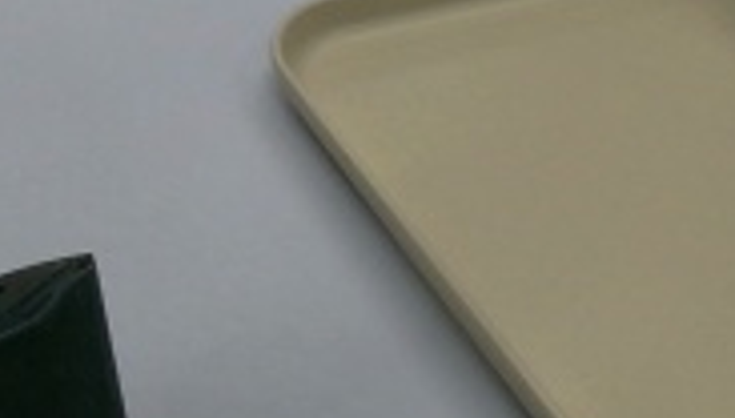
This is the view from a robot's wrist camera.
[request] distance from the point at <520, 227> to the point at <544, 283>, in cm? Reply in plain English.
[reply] A straight line from the point at <520, 227> to the point at <544, 283> would be 2.1 centimetres long.
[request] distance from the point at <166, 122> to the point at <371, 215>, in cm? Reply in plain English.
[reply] A straight line from the point at <166, 122> to the point at <371, 215> would be 6.7 centimetres long.
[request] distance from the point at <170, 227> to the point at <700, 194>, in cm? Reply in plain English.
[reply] A straight line from the point at <170, 227> to the point at <700, 194> would be 14.5 centimetres long.
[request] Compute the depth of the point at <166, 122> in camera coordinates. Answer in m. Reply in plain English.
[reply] The depth of the point at <166, 122> is 0.258 metres.
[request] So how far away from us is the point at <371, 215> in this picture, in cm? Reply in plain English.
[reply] Along the camera's viewing axis, the point at <371, 215> is 23.3 centimetres out.
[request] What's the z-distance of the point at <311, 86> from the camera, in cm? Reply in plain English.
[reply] In camera coordinates, the point at <311, 86> has a depth of 26.9 centimetres.
